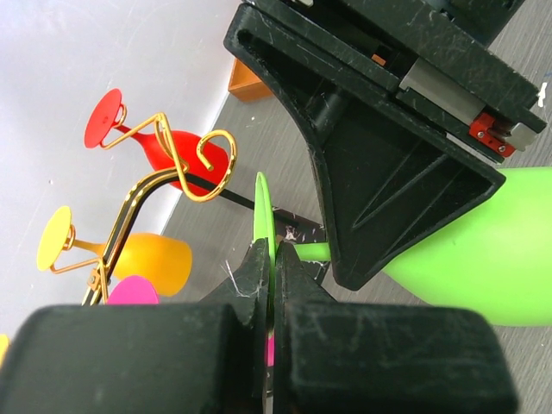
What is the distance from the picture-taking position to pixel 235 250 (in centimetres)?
59.9

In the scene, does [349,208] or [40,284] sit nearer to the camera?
[349,208]

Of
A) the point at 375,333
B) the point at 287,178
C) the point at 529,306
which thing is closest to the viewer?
the point at 375,333

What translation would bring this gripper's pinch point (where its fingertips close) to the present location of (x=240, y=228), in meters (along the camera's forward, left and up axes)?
(0.456, 0.062, -0.018)

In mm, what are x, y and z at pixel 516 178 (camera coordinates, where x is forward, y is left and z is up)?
(136, -97, 12)

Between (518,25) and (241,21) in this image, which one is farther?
(518,25)

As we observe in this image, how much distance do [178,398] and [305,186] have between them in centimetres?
52.5

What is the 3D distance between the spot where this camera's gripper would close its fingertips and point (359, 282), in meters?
0.044

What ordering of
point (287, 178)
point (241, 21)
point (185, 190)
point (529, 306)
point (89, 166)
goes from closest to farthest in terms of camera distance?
1. point (241, 21)
2. point (529, 306)
3. point (185, 190)
4. point (287, 178)
5. point (89, 166)

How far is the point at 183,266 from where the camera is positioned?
0.458m

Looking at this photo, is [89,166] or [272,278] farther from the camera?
[89,166]

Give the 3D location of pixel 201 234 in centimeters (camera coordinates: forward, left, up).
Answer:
(66.0, 14.6, -5.0)

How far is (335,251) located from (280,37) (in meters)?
0.087

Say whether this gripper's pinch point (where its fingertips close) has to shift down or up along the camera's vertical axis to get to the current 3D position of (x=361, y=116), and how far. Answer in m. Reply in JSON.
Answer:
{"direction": "up", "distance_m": 0.047}

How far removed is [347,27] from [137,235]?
0.408 m

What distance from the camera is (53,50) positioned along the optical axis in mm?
523

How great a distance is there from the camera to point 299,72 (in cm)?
10.0

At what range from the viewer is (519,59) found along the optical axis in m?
0.415

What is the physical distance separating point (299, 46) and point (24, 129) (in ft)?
1.987

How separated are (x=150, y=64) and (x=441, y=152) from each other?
64.3cm

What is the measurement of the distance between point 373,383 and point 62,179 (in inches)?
26.82

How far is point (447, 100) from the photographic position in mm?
100

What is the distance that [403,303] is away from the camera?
0.415 meters

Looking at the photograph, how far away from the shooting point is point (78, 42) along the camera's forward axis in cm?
54.2

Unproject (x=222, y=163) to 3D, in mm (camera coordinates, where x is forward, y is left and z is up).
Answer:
(467, 75, 62)

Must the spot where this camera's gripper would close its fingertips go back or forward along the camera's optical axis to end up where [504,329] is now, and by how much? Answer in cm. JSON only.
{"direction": "forward", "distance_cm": 20.1}

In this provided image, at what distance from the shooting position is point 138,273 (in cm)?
42.2
